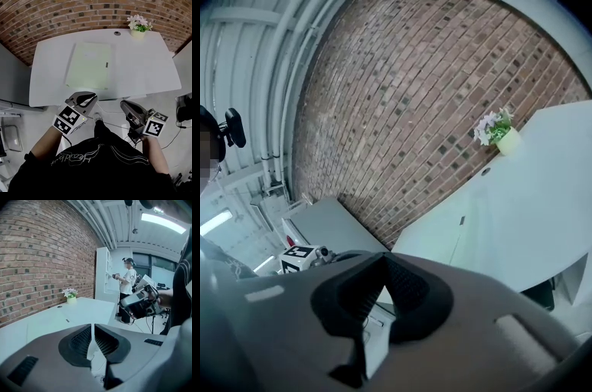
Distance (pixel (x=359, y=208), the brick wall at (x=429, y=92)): 107.8 centimeters
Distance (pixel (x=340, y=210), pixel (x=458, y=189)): 102.3 centimeters
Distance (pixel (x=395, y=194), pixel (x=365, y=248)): 56.7 centimeters
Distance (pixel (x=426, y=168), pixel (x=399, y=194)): 28.2 centimeters
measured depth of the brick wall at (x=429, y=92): 50.0 centimeters
